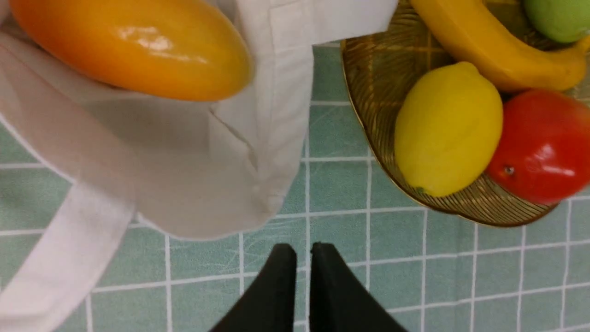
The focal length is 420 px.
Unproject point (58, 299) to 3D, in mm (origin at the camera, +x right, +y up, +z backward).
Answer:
(-90, -48, -158)

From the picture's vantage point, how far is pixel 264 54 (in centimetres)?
24.0

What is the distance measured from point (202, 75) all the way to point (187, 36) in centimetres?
1.8

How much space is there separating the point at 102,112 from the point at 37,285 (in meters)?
0.107

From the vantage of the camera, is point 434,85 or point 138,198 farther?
point 434,85

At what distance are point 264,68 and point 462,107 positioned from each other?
122 millimetres

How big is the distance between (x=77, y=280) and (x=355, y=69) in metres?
0.208

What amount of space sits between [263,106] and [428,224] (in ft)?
0.540

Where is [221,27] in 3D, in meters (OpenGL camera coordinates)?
(-0.036, 0.068, -0.199)

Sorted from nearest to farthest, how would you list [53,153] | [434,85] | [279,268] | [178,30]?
[279,268]
[53,153]
[178,30]
[434,85]

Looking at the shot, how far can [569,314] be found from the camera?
1.209 ft

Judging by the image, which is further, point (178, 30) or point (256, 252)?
point (256, 252)

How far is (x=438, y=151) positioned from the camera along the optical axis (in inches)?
10.17

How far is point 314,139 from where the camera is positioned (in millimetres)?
285

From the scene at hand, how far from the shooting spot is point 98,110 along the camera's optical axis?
0.231m

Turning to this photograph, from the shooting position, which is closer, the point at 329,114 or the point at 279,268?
the point at 279,268

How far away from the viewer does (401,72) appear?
0.969ft

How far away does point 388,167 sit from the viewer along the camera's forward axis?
29.2cm

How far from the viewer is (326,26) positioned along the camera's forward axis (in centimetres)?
21.8

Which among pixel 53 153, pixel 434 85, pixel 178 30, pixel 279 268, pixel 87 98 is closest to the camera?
pixel 279 268

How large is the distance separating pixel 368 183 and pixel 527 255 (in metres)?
0.159

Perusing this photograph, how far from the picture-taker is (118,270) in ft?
0.842

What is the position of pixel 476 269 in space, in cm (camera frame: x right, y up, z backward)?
(14.4, -7.8, -33.5)
